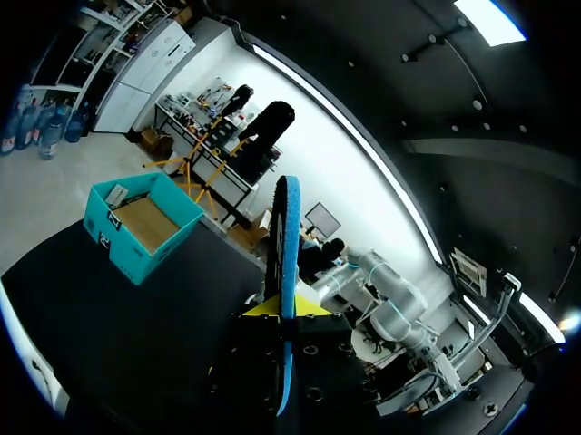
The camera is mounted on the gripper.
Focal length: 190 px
Which is nearer to the camera, would you say: pixel (433, 120) or pixel (412, 244)?
Pixel (433, 120)
what is distance of pixel (417, 161) to the camera
In cm, please.
About 276cm
i need the depth for pixel (383, 348)
In cm, please.
About 336cm
Give me the depth of pixel (397, 219). In cm, please.
About 353cm
What's the camera's distance to pixel (287, 171) in cm?
About 316cm
What depth would a depth sensor at the camera report for pixel (166, 192) in cm?
About 71cm
